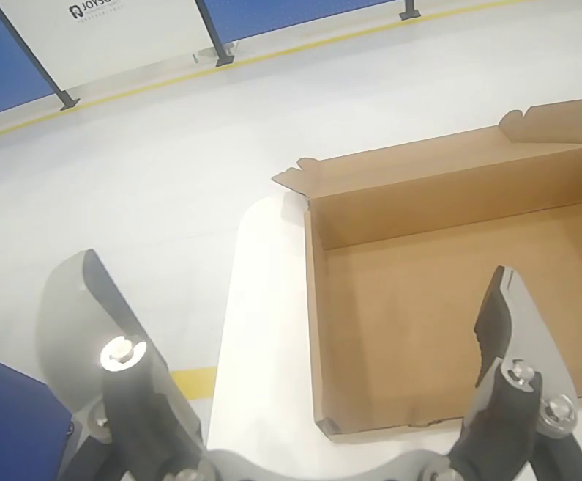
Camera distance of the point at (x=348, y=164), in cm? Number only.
58.7
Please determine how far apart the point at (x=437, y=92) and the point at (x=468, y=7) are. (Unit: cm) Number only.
130.1
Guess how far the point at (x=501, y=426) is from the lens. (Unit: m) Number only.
0.063
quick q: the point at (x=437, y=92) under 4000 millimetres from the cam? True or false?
True
